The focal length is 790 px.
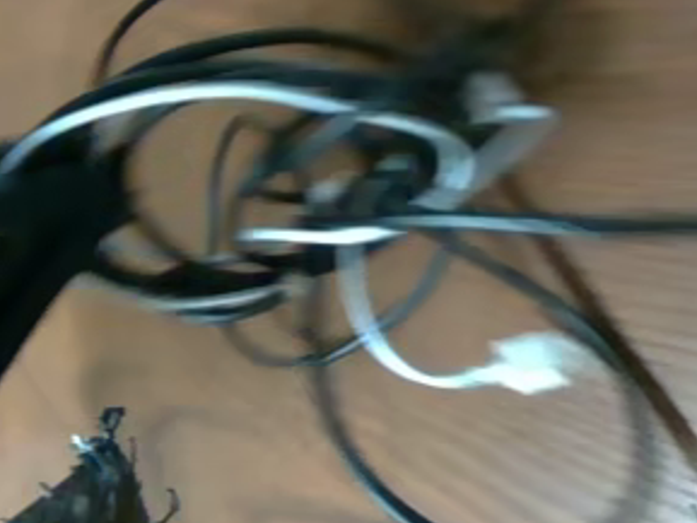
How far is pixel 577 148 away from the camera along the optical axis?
226 mm

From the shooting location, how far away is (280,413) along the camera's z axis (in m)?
0.342

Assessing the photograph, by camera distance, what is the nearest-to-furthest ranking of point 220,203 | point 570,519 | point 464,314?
point 570,519 → point 464,314 → point 220,203

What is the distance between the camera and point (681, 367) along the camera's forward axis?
19.9 cm

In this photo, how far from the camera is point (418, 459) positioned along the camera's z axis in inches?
10.84

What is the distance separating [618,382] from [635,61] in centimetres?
9.0

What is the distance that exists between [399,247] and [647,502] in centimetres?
12.2

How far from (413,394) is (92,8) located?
0.391m

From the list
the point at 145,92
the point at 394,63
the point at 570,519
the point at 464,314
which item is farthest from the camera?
the point at 394,63

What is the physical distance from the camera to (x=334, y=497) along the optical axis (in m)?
0.312

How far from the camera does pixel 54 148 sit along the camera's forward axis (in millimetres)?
192

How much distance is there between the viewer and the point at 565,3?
0.757ft

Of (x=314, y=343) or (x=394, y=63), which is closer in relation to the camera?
(x=394, y=63)

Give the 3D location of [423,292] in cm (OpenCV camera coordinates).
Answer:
(2.7, 1.1, 27.5)

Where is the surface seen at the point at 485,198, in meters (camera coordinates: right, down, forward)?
(0.045, -0.021, 0.254)

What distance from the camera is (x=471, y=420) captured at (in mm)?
256

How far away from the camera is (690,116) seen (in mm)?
198

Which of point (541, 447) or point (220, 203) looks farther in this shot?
point (220, 203)

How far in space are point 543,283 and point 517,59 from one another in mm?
72

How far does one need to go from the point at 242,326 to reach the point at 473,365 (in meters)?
0.144

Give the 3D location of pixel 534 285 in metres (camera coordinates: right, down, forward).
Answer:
(0.057, 0.007, 0.238)

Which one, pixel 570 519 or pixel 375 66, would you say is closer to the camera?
pixel 570 519

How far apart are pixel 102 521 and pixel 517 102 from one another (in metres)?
0.186
